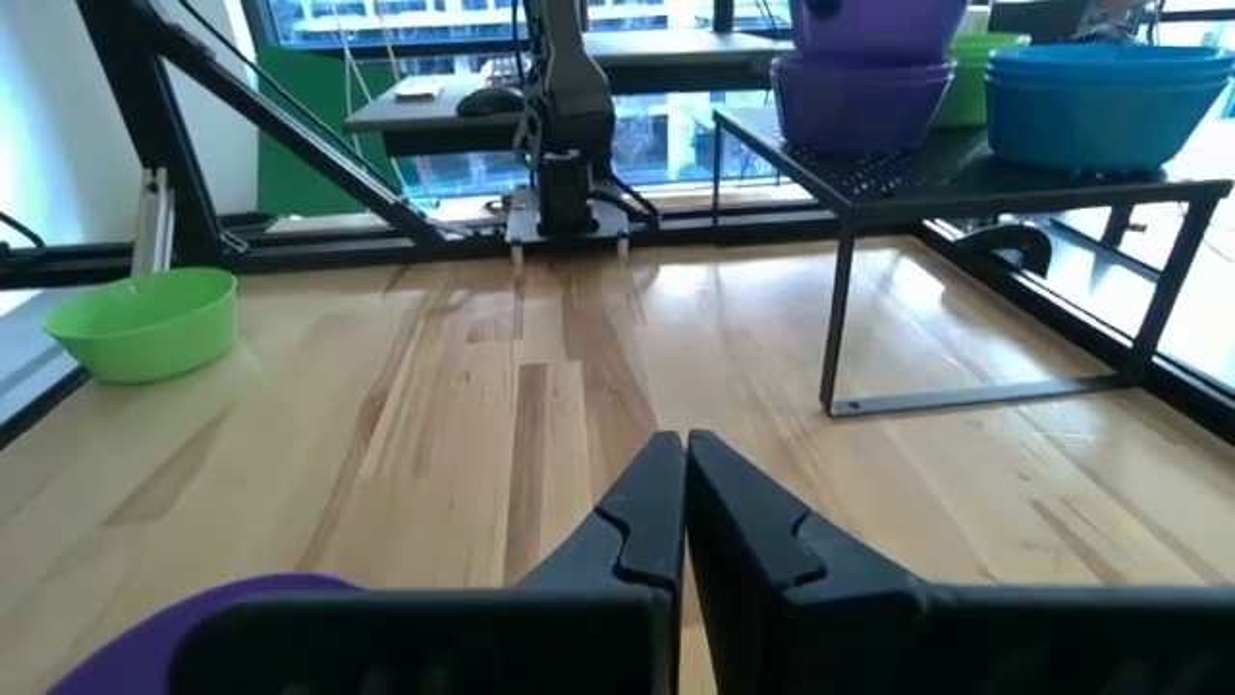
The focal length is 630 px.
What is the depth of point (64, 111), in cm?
244.6
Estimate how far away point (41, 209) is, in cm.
238.0
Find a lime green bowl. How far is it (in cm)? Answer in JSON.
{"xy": [147, 334], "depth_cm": 43.1}
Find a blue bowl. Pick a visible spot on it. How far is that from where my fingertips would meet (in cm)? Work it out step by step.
Where the fingertips would meet: at (689, 458), depth ≈ 10.9 cm
Blue bowl: at (1073, 128), depth ≈ 34.2 cm
Ahead = object depth − fingertip depth = 34.2 − 10.9 = 23.3 cm
Right of the fingertips ≈ 23.5 cm
Down from the fingertips ≈ -14.1 cm
Total distance = √(ahead² + right² + down²) = √(23.3² + 23.5² + (-14.1)²) = 36.0 cm
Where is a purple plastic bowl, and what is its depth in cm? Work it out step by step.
Pixel: (846, 112)
Edge pixels: (778, 107), (938, 107)
Apparent size = 938 − 778 = 160 px
Physical size ≈ 10.0 cm
Depth = focal length × physical size / apparent size = 630 × 10.0 / 160 = 39.4 cm
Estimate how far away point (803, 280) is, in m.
0.570
